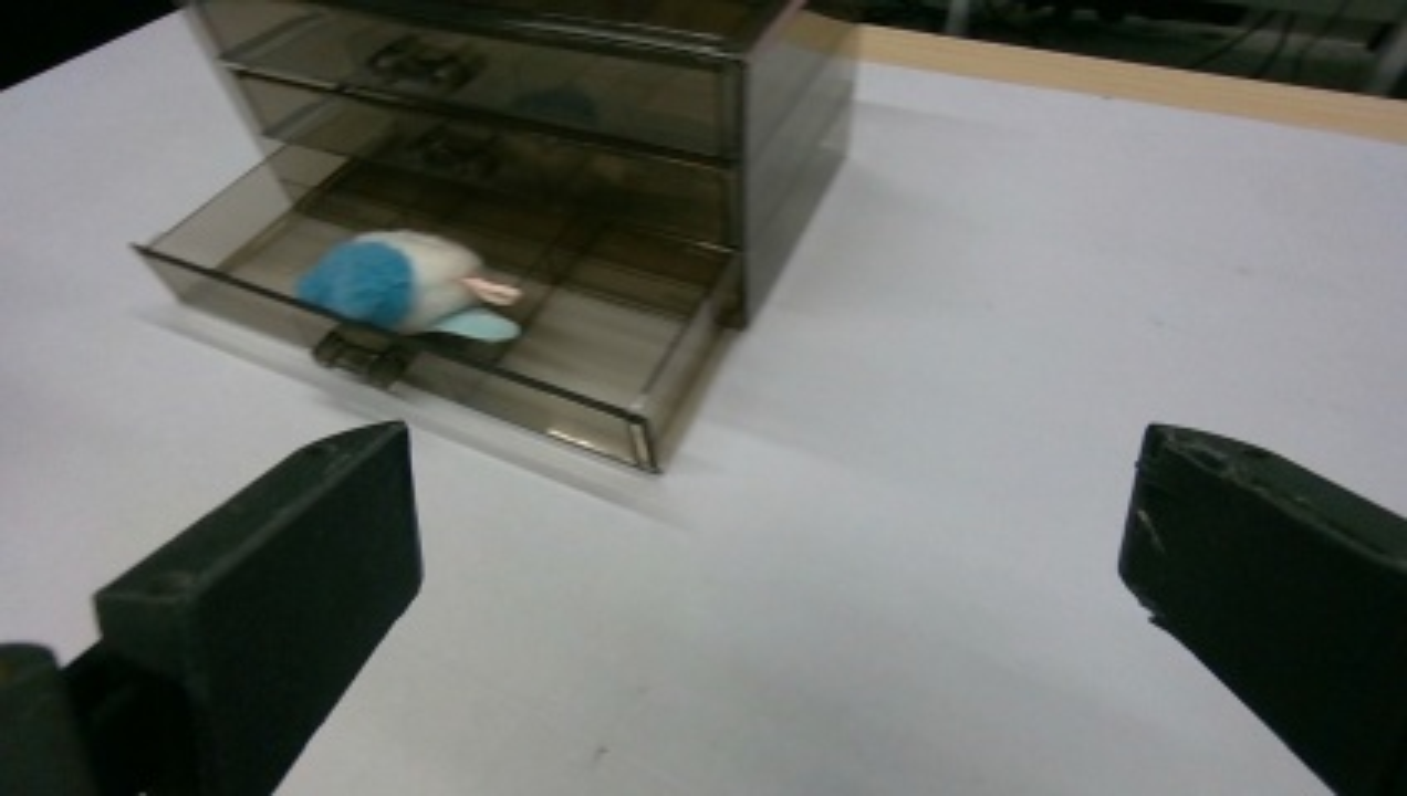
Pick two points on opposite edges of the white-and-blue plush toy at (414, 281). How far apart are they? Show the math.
Real span ≈ 3.4 cm
Edge pixels: (402, 333), (426, 236)
Span in the image = sqrt((426 - 402)^2 + (333 - 236)^2) = 100 px
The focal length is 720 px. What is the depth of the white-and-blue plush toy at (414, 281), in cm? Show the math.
Distance from the camera = focal length * real span / span in the image = 720 * 3.4 / 100 = 24.5 cm
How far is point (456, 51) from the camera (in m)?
0.234
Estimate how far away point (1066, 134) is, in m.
0.351
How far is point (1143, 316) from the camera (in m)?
0.269
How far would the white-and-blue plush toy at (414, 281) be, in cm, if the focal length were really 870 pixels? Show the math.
Distance from the camera = focal length * real span / span in the image = 870 * 3.4 / 100 = 29.6 cm
